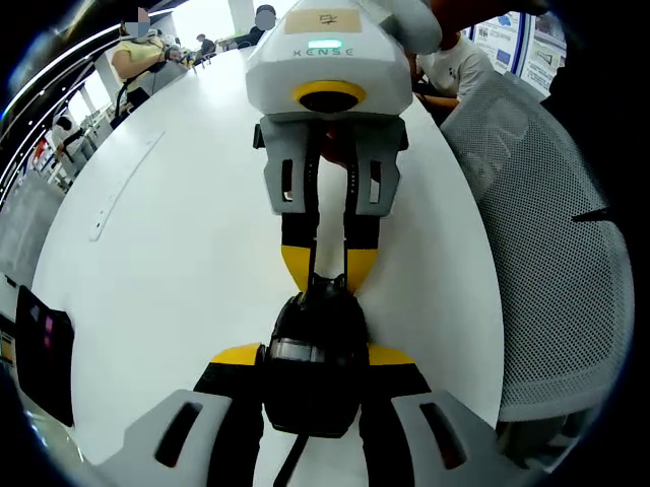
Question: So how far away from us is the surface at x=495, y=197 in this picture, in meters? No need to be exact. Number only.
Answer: 0.21

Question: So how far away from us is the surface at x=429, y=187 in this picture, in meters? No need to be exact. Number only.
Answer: 0.23

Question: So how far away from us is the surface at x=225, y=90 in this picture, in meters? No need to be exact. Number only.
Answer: 0.45

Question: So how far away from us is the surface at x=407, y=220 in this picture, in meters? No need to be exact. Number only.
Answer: 0.21

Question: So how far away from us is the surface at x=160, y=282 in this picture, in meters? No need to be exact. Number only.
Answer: 0.19

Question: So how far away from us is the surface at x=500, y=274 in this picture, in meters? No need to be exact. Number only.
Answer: 0.19

